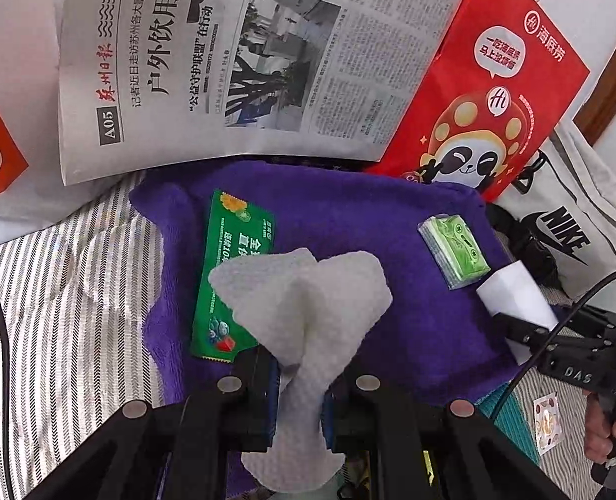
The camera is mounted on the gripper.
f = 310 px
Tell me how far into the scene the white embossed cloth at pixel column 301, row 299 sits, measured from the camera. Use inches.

The white embossed cloth at pixel column 301, row 299 sits about 4.0 inches away.

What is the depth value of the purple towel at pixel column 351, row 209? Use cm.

Approximately 27.6 centimeters.

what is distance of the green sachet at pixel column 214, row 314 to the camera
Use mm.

Approximately 172 millimeters.

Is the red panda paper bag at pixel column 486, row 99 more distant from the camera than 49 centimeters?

no

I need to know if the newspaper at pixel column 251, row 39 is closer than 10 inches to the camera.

yes

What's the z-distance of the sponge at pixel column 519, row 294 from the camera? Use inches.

The depth is 8.3 inches.

